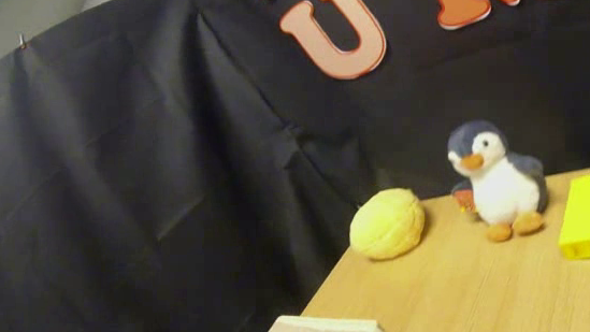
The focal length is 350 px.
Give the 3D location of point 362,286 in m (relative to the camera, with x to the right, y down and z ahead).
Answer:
(0.132, 0.285, 0.682)

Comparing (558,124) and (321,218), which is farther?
(321,218)

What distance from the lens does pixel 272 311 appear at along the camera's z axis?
1069mm

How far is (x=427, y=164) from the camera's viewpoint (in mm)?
932

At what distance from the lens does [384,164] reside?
1.072 metres

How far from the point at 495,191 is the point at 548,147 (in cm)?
25.0

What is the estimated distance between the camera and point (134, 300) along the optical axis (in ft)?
2.950

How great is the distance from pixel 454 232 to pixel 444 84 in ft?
1.295

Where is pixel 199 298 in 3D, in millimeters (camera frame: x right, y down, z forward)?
(-319, 430, 988)

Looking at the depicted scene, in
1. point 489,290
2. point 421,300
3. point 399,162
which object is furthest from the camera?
point 399,162

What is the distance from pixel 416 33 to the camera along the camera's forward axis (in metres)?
0.720

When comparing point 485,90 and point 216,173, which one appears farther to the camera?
point 216,173

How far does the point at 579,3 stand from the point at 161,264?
1235 millimetres

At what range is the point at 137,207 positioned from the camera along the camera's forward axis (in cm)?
100.7

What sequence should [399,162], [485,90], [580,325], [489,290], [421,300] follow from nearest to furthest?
[580,325] < [489,290] < [421,300] < [485,90] < [399,162]

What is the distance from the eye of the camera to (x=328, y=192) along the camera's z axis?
1244mm

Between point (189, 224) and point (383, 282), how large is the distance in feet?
2.167

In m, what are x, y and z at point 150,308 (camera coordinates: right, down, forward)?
(-0.465, 0.435, 0.912)

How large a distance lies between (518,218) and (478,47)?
414 millimetres

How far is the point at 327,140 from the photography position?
1.203 metres

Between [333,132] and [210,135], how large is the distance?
420 millimetres

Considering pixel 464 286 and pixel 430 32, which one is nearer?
pixel 464 286

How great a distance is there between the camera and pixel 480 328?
1.262ft
